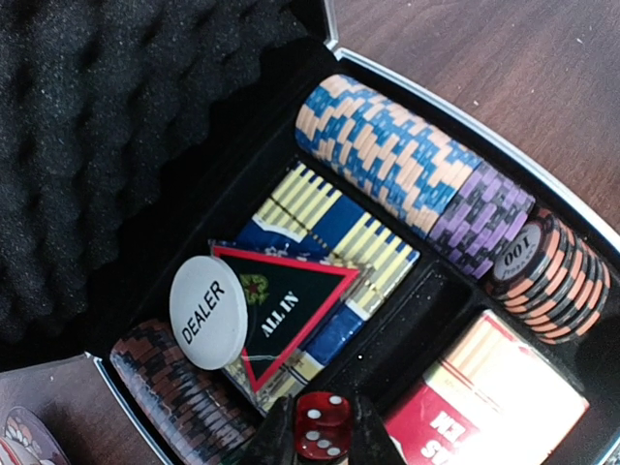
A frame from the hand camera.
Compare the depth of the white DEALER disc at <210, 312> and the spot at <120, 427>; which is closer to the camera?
The white DEALER disc at <210, 312>
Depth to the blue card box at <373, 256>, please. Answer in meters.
0.121 m
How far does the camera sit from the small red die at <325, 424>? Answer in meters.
0.084 m
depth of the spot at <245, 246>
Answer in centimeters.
12.6 cm
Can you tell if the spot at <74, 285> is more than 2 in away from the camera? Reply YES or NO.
YES
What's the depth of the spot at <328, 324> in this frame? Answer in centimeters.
12.0 cm
